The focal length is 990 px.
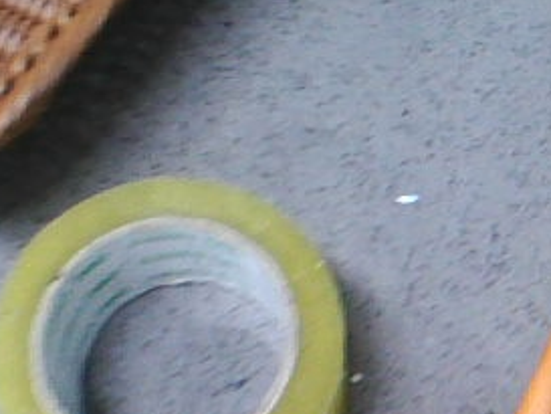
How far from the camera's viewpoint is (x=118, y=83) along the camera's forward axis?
1.317 feet

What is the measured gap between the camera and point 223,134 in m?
0.39

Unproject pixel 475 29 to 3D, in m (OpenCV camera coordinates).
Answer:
(0.080, -0.070, 0.402)

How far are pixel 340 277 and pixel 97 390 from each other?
0.312ft

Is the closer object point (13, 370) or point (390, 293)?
point (13, 370)

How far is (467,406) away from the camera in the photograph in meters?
0.33

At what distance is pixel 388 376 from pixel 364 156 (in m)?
0.09

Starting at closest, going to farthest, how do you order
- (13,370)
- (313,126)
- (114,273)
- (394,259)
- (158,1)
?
(13,370), (114,273), (394,259), (313,126), (158,1)

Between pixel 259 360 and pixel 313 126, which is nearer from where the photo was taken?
pixel 259 360

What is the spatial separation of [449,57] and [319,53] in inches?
2.01

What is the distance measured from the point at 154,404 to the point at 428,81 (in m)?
0.16

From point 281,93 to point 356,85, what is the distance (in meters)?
0.03

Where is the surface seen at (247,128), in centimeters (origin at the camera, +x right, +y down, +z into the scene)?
(-1.1, -3.1, 39.0)

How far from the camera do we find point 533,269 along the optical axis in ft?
1.16

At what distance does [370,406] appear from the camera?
1.102ft

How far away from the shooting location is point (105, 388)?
0.35 metres

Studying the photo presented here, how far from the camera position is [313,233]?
0.37 m

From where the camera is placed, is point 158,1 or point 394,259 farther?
point 158,1

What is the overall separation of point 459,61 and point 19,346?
20.3cm

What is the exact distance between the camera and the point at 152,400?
0.34 m

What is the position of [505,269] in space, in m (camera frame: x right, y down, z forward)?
(0.082, 0.022, 0.355)

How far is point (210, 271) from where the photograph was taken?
0.35 metres

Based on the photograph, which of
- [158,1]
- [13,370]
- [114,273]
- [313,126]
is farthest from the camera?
[158,1]
